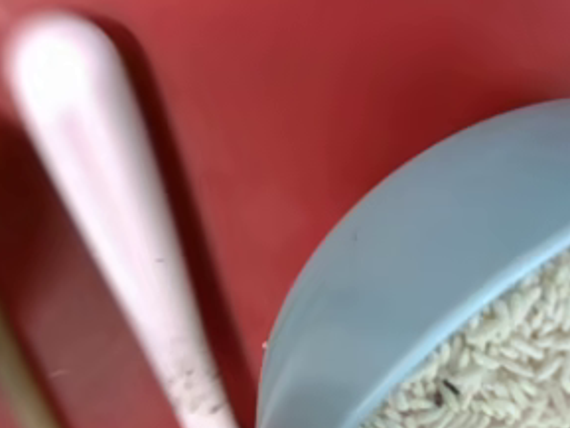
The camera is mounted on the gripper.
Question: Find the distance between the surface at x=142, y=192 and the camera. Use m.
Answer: Maybe 0.130 meters.

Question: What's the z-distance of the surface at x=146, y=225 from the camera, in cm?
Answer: Looks like 13.2 centimeters.

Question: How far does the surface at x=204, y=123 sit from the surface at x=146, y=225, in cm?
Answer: It comes to 2.4 centimeters.

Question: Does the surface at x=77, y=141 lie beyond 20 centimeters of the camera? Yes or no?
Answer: no

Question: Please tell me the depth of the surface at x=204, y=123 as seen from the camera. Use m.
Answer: Roughly 0.130 meters.

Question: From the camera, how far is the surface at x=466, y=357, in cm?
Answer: Looks like 11.8 centimeters.

